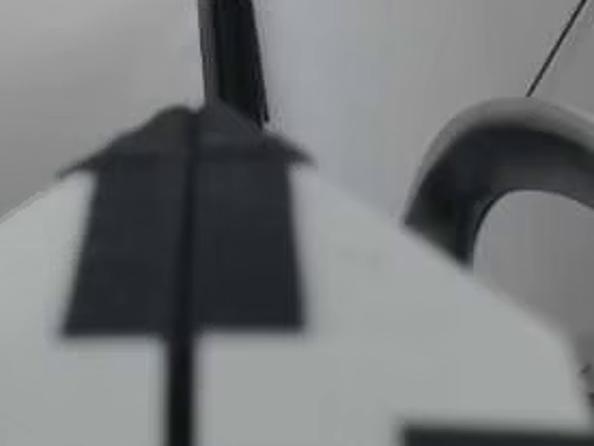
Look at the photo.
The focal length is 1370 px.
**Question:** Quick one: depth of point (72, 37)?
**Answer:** 109.5 centimeters

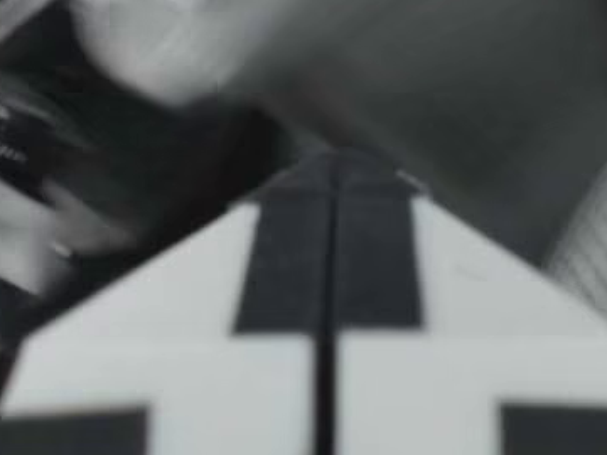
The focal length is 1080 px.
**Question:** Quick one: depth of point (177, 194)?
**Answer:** 72.8 centimeters

